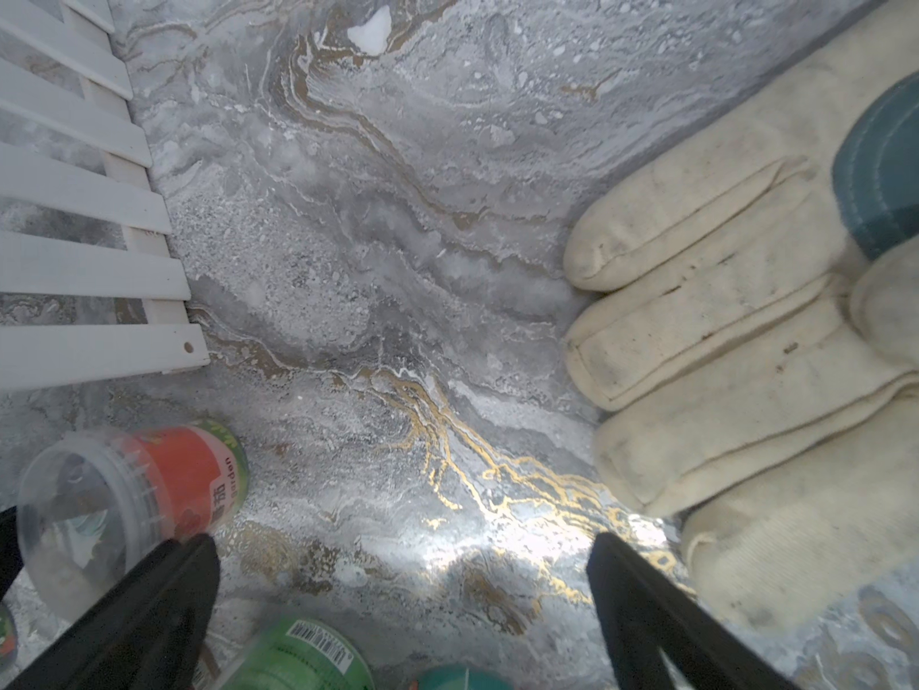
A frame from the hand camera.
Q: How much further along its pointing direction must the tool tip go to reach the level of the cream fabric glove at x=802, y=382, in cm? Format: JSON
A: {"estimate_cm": 4.2}
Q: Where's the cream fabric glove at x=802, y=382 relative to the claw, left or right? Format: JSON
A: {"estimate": "right"}
